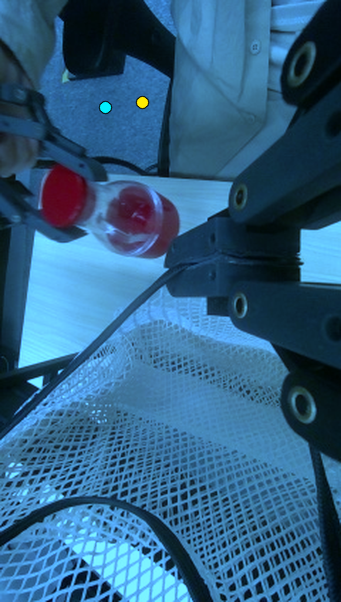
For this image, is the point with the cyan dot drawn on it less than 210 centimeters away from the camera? Yes
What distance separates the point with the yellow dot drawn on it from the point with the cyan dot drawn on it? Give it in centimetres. My estimate is 18.3 centimeters.
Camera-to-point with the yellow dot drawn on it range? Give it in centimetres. 116.2 centimeters.
